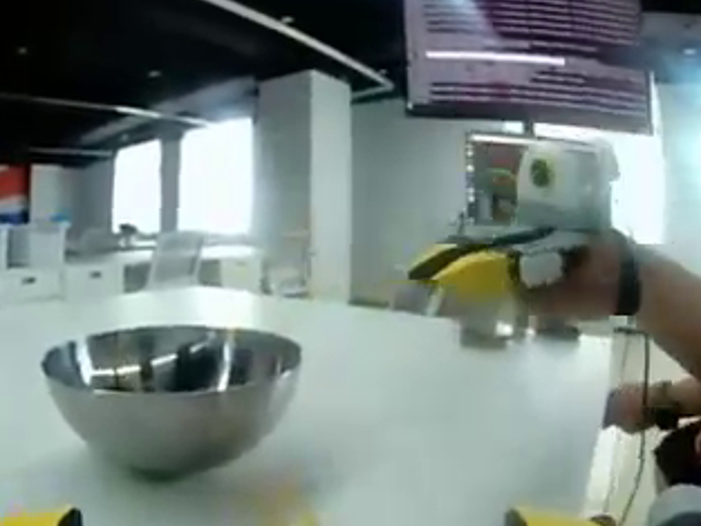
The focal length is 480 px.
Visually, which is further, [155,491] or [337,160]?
[337,160]

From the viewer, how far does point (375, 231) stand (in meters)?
5.141

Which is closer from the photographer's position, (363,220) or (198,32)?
(198,32)

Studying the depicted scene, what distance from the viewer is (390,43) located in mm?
4212

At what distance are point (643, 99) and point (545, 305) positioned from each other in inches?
34.48

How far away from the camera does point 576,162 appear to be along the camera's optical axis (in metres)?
0.337

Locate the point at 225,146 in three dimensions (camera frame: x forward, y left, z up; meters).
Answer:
(5.210, 1.413, 1.352)

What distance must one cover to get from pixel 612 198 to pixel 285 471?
1.106ft

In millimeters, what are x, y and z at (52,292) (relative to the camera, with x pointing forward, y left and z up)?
(2176, 1583, -140)

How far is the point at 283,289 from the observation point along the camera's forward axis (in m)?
3.695

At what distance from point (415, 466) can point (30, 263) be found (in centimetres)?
248.1

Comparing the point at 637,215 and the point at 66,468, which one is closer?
the point at 66,468

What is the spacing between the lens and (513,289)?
1.060ft

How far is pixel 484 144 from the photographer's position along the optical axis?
104.7 centimetres

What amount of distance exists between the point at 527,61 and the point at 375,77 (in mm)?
4213

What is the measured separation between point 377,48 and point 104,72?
2.767 m

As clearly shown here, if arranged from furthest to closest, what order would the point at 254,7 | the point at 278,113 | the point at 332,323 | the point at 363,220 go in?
the point at 363,220 > the point at 278,113 > the point at 254,7 > the point at 332,323

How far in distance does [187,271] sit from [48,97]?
11.241 ft

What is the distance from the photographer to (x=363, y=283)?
5.191 meters

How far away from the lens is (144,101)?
5099 mm

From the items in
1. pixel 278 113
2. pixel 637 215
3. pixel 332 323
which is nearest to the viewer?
pixel 332 323

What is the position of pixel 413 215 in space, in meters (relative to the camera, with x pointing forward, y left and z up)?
(4.989, -0.667, 0.497)

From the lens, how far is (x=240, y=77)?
15.637 ft
